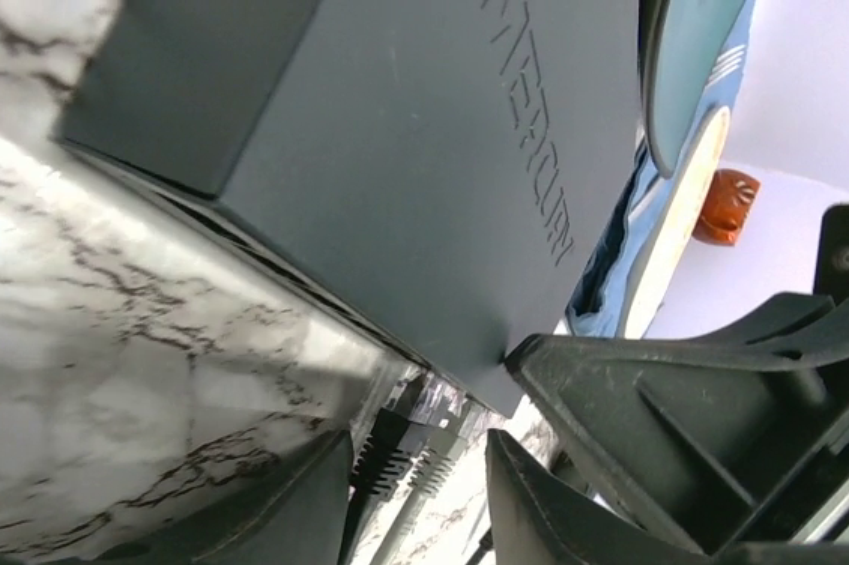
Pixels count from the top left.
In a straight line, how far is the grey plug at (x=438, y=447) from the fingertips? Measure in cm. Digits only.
2.6
